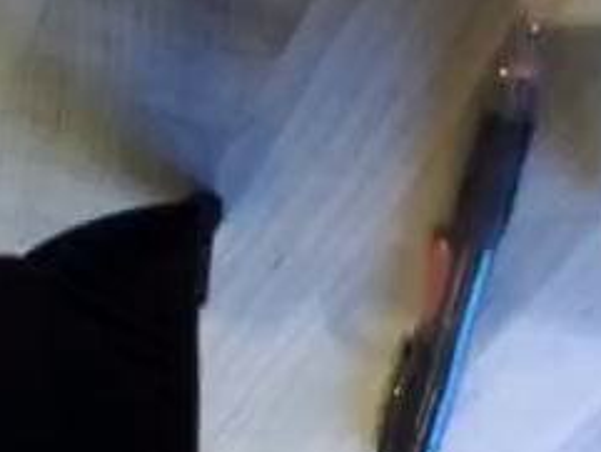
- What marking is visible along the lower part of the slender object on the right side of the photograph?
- A bright blue stripe runs along its lower part.
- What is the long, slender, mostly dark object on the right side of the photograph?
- The object appears to be a pen.
- Give me the depth of the pen located at (462, 273). Measure in inches.
- about 8.5 inches
- Pixel (502, 78) — depth in inches?
- about 7.5 inches
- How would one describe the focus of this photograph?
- Blurry and soft
